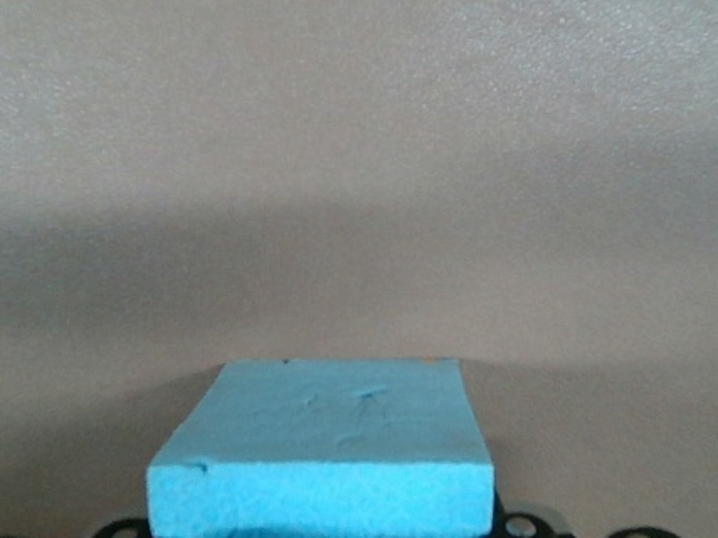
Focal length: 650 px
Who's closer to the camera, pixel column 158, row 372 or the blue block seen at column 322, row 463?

It's the blue block seen at column 322, row 463.

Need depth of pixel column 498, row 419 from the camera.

Pixel column 498, row 419 sits about 6.7in away.

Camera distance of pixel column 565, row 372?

It's about 6.6in away.

